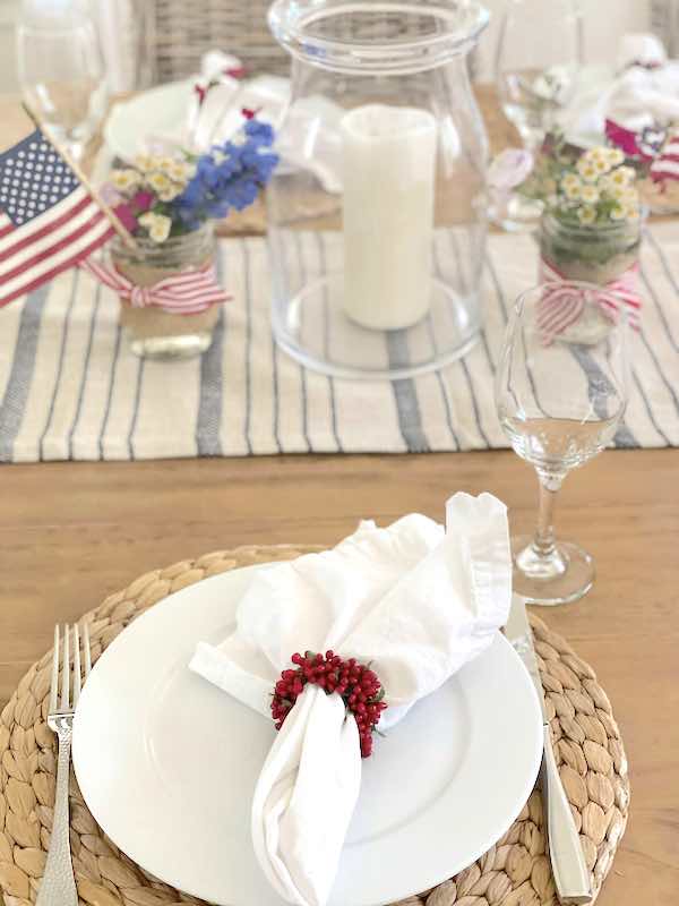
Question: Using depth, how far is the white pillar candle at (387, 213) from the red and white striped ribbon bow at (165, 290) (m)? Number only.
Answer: 0.157

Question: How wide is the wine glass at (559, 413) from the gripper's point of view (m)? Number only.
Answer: 0.070

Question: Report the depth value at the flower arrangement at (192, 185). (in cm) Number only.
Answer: 117.5

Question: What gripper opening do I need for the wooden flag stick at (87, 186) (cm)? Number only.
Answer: 0.5

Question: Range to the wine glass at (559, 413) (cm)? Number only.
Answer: 103.3

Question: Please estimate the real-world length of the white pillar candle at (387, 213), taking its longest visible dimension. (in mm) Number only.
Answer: 149

